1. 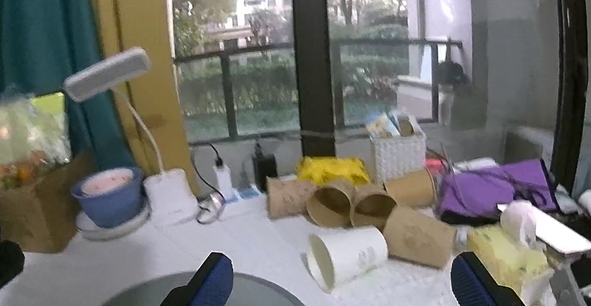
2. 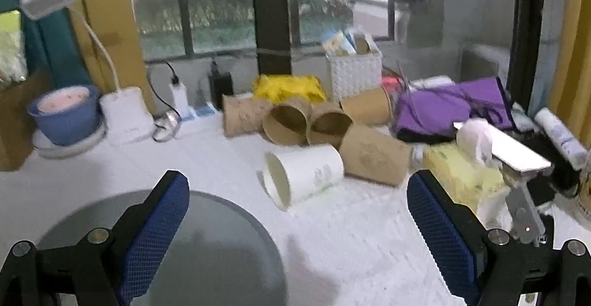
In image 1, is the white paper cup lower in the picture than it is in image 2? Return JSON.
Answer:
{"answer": "yes"}
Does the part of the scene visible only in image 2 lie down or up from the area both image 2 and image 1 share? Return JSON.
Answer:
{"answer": "down"}
